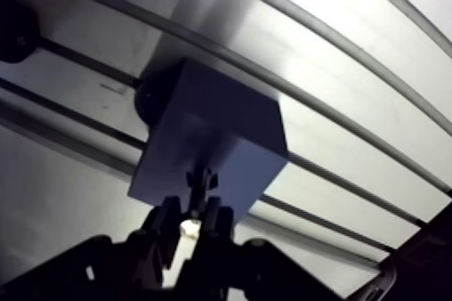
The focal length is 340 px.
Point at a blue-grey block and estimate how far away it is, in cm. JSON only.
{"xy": [213, 120], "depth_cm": 17.9}
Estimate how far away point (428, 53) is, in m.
0.219
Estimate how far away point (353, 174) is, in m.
0.293
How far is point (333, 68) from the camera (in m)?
0.229
